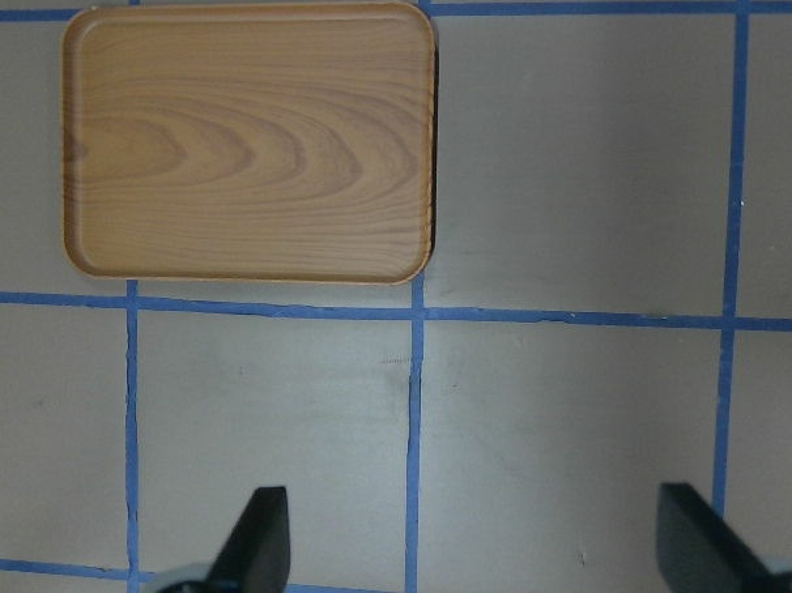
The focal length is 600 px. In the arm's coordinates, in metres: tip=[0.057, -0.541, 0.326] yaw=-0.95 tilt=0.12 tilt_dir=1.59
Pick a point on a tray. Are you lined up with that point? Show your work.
Tray: at (248, 141)
Spot straight below the gripper: (477, 336)
Error right in the image ≈ -0.185 m
Error up in the image ≈ 0.161 m
Image right, in the arm's axes = (cos(yaw), sin(yaw)) = (cos(-0.95), sin(-0.95)) = (0.582, -0.813)
Image up, in the arm's axes = (-sin(yaw), cos(yaw)) = (0.813, 0.582)
Move = error right × image right + error up × image up = -0.185 × (0.582, -0.813) + 0.161 × (0.813, 0.582) = (0.023, 0.244) m
Target = tip + move = (0.057, -0.541) + (0.023, 0.244) = (0.080, -0.297) m
Length of the move = √(0.023² + 0.244²) = 0.245 m
Lined up (within 0.02 m)? 0.245 ≥ 0.02, so no
